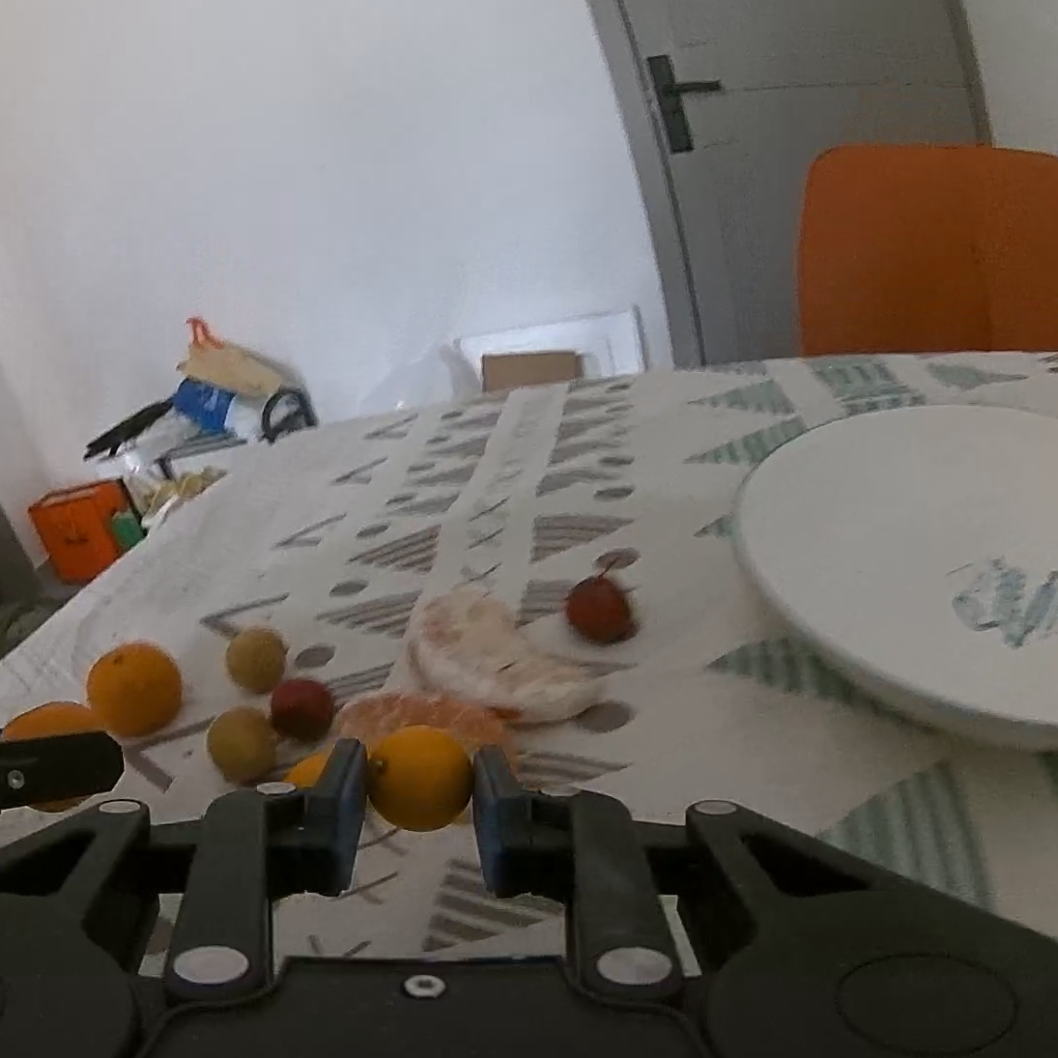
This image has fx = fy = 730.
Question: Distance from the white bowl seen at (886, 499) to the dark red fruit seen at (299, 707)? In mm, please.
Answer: 248 millimeters

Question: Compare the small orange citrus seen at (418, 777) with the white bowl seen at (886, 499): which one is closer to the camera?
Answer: the small orange citrus

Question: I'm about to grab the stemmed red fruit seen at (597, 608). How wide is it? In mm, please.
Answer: 25 millimeters

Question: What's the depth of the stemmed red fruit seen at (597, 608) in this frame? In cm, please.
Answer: 25.7 centimeters

